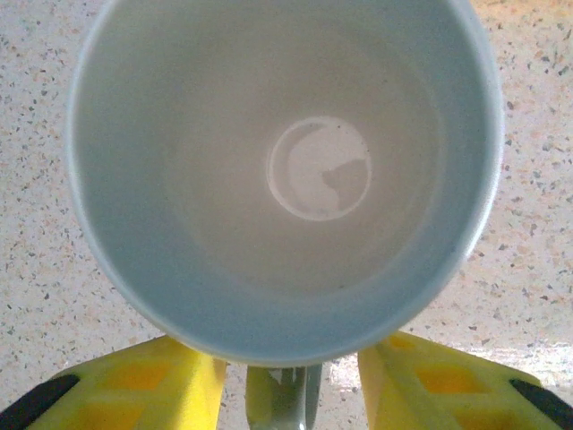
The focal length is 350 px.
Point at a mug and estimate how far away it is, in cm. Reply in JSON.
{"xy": [283, 163], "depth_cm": 15.4}
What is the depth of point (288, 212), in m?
0.151
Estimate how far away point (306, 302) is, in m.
0.081
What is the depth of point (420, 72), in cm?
6.8
